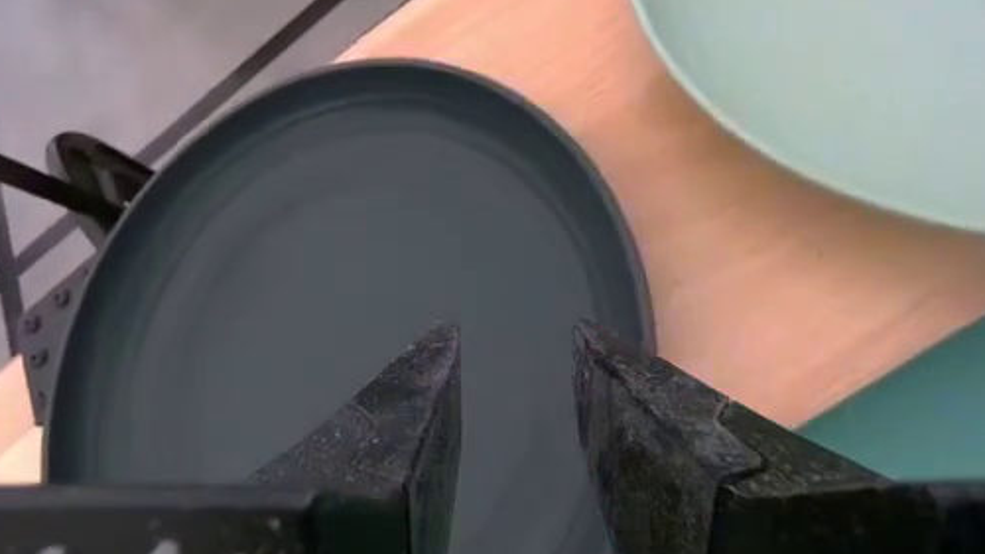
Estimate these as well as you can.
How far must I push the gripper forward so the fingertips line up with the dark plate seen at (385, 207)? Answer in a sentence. The forward distance from the fingertips along the tool axis to the dark plate seen at (385, 207) is 0.120 m.
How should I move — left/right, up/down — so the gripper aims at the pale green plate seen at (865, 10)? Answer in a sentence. The planar move that aligns the end effector with the pale green plate seen at (865, 10) is 0.107 m to the right and 0.056 m up.
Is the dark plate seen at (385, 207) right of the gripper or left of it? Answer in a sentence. To line up with the dark plate seen at (385, 207), the gripper must shift left.
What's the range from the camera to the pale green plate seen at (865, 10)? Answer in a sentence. In camera coordinates, the pale green plate seen at (865, 10) has a depth of 0.186 m.
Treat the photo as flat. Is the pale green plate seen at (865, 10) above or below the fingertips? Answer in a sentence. The pale green plate seen at (865, 10) appears above the fingertips in the photo.
